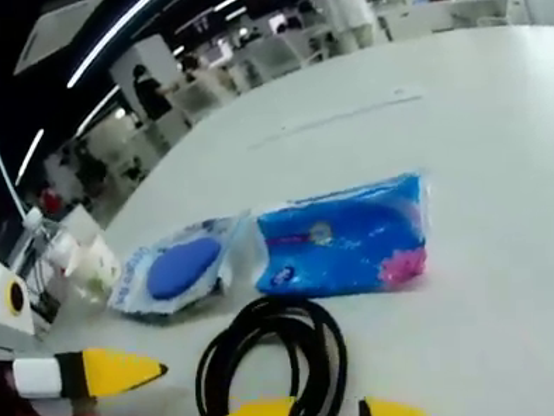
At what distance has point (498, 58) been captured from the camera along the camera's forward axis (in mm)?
396

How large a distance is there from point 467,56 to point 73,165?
4950 millimetres

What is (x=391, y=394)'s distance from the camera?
121 mm

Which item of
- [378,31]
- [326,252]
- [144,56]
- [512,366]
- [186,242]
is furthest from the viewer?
[144,56]

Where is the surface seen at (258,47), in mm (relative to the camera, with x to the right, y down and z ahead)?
(-227, -1534, 2534)

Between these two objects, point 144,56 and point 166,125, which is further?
point 144,56

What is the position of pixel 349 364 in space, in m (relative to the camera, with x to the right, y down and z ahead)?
(0.039, 0.088, 0.147)

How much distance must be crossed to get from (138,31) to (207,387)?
4.905 m

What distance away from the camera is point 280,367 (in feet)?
0.551

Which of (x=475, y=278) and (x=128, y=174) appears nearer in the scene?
(x=475, y=278)

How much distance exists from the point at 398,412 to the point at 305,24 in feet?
11.178

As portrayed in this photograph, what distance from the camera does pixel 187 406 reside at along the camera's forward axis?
0.176m

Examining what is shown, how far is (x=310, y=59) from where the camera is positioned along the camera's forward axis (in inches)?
100.07

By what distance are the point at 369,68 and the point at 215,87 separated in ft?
7.725

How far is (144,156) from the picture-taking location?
150.38 inches

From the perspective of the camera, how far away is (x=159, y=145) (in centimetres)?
369.5

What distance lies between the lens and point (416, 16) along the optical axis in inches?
90.49

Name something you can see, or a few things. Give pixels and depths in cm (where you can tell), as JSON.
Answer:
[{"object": "packet", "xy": [184, 267], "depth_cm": 29.6}, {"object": "cable", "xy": [273, 363]}]
